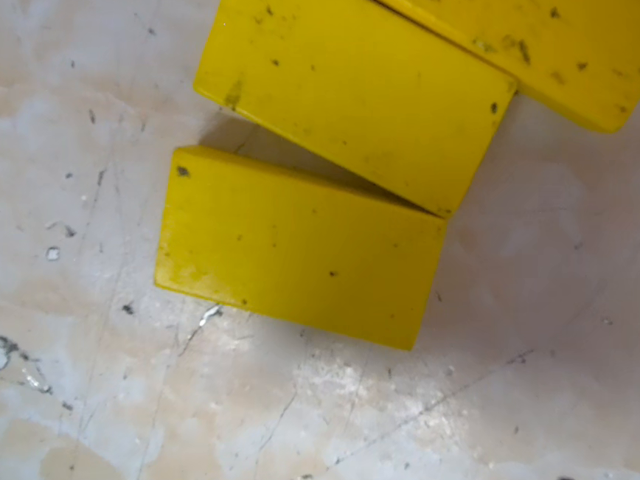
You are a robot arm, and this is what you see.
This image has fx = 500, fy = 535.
The physical width of the tip yellow block at column 301, row 245 comes out to 1.2 inches.
From the lens, the tip yellow block at column 301, row 245 is about 4.3 inches away.
The real-world length of the tip yellow block at column 301, row 245 comes to approximately 2.4 inches.
